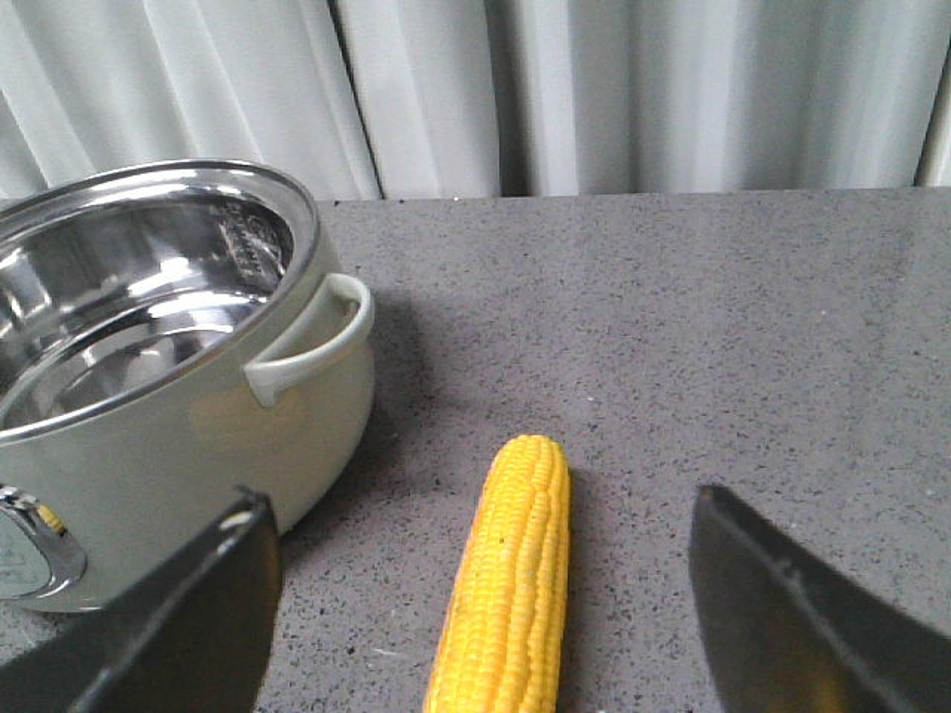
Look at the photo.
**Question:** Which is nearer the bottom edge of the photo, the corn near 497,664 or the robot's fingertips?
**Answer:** The corn near 497,664 is closer to the bottom edge than the robot's fingertips.

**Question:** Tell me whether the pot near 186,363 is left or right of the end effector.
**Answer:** Relative to my fingers, the pot near 186,363 is on my left.

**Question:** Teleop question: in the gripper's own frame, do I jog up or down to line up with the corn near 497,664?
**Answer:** In the gripper's own frame, pointing straight at the corn near 497,664 requires the gripper to move down.

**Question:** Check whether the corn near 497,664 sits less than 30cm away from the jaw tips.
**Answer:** yes

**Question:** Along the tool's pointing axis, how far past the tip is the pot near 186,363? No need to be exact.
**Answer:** Ignoring sideways offset, the pot near 186,363 is ahead of the fingertips along the gripper's pointing direction by 17cm.

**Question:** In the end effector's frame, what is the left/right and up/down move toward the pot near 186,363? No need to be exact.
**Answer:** The in-plane displacement from the gripper axis to the pot near 186,363 amounts to 12cm left and 4cm down.

